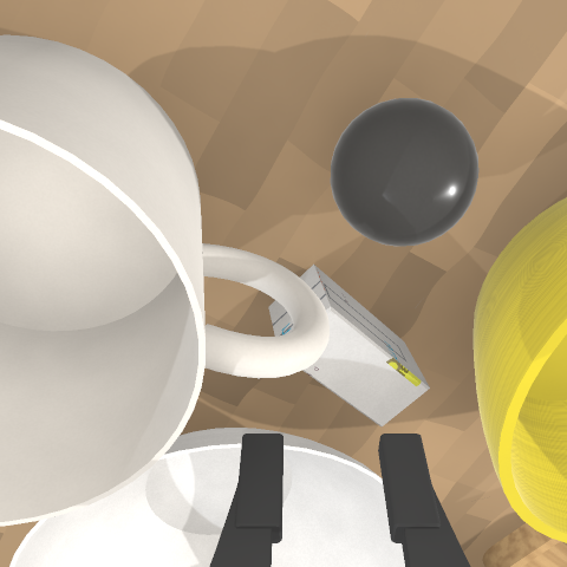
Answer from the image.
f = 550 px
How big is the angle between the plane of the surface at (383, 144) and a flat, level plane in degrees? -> 52°
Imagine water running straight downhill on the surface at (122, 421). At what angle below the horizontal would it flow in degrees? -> 90°
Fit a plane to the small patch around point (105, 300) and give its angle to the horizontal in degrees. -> 0°
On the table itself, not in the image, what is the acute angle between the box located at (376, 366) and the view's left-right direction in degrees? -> 45°
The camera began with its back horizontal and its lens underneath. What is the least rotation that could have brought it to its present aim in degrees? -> 31°
